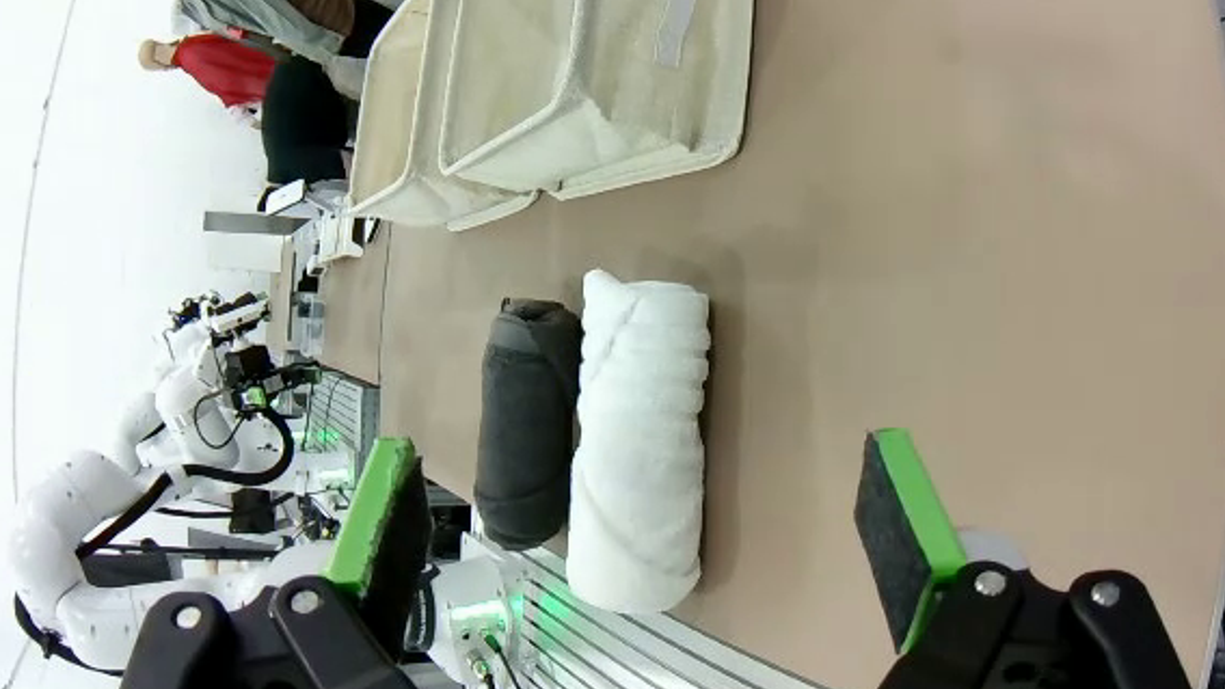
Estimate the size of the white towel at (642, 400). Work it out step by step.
Physical span ≈ 20.8 cm
Endpoints: (630, 612), (650, 283)
Span in the image = √((650 - 630)² + (612 - 283)²) = 330 px
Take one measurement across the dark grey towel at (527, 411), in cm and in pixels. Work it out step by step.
Physical span ≈ 21.0 cm
Endpoints: (518, 550), (535, 302)
Span in the image = √((535 - 518)² + (550 - 302)²) = 249 px
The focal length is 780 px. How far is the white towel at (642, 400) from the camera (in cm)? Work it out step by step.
Depth = focal length × physical span / span in the image = 780 × 20.8 / 330 = 49.2 cm
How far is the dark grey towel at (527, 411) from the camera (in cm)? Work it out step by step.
Depth = focal length × physical span / span in the image = 780 × 21.0 / 249 = 65.8 cm
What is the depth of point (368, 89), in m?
0.937
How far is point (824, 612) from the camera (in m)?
0.394
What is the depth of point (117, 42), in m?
4.047
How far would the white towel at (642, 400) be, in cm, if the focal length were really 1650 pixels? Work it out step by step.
Depth = focal length × physical span / span in the image = 1650 × 20.8 / 330 = 104.0 cm
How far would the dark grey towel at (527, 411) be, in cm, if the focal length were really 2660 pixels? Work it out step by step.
Depth = focal length × physical span / span in the image = 2660 × 21.0 / 249 = 224.3 cm
